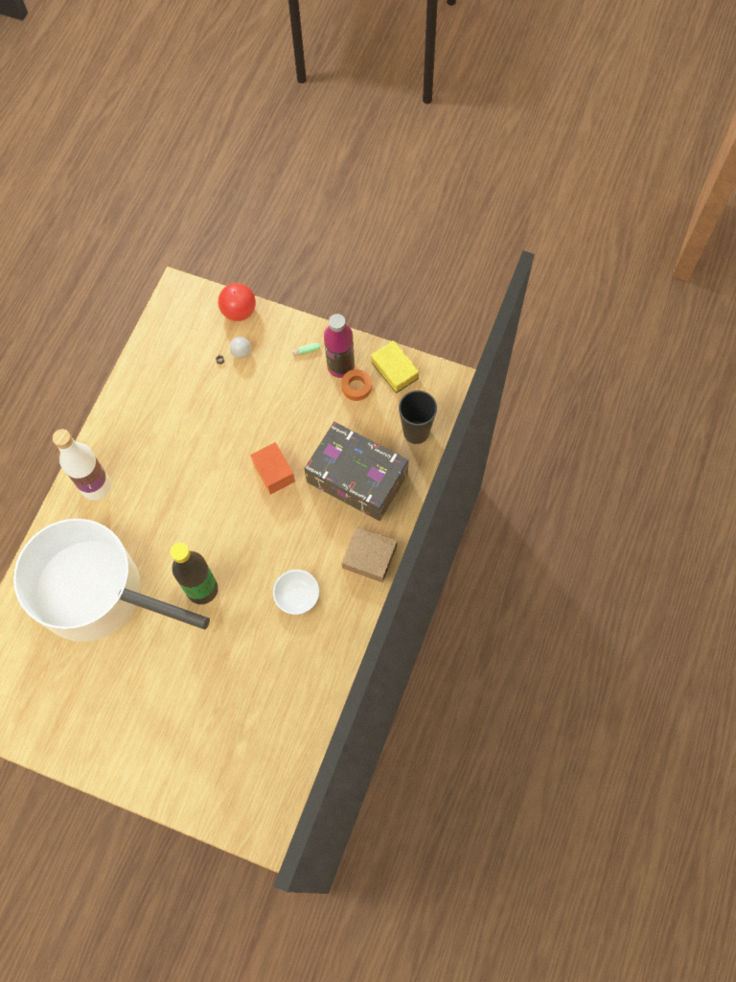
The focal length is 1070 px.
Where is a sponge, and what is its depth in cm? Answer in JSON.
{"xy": [395, 366], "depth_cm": 209.6}
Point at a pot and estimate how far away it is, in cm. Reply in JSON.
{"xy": [84, 582], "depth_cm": 197.9}
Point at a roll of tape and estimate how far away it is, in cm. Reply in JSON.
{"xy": [359, 377], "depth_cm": 210.9}
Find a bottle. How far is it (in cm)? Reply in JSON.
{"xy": [338, 346], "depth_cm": 200.7}
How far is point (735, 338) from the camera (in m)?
2.843
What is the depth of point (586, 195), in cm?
301.1
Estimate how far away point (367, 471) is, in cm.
197.4
